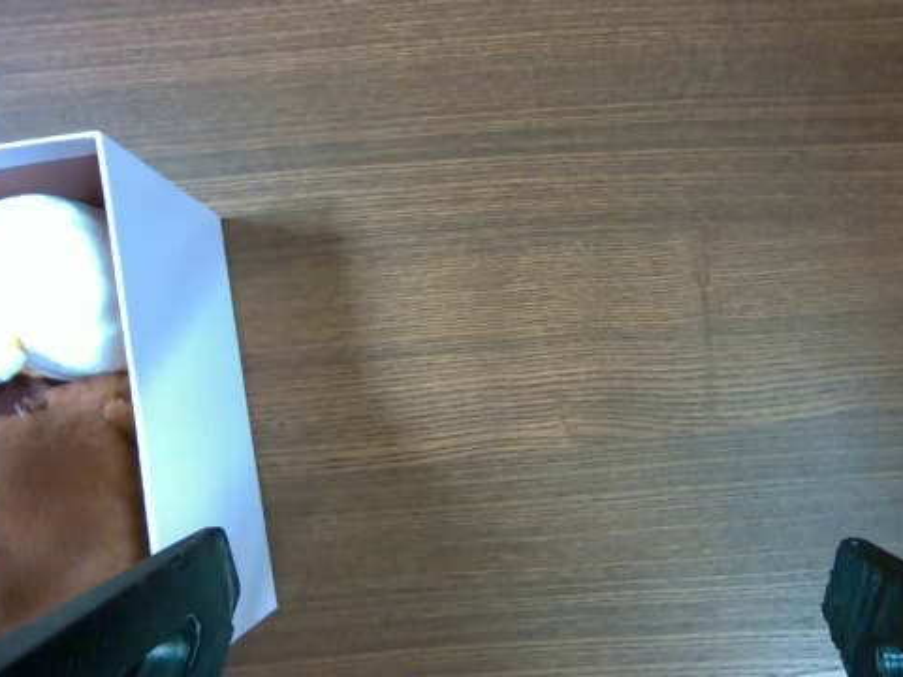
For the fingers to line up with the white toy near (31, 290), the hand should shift 18.6 centimetres left.
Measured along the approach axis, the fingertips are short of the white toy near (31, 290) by 13.3 centimetres.
